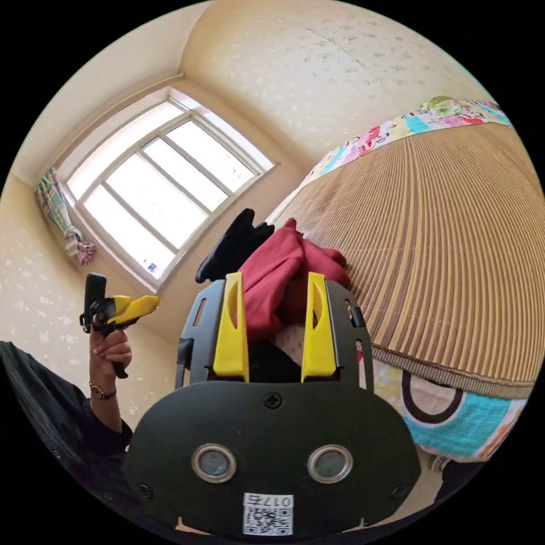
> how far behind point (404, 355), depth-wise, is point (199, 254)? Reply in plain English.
Depth difference is 129.0 centimetres.
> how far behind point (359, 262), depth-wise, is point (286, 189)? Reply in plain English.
Depth difference is 143.3 centimetres.
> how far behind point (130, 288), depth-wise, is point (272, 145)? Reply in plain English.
Depth difference is 41.9 centimetres.
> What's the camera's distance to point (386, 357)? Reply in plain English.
That's 12.5 centimetres.
